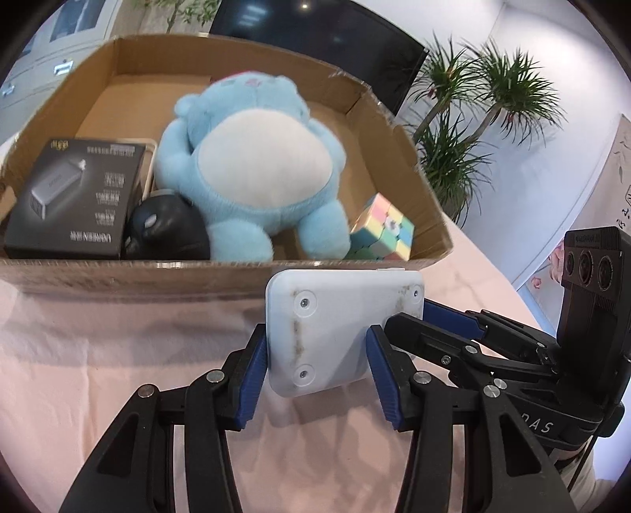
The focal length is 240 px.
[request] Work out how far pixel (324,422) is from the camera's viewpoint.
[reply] 144 mm
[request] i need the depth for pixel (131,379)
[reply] 114 mm
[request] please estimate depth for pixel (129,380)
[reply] 113 mm
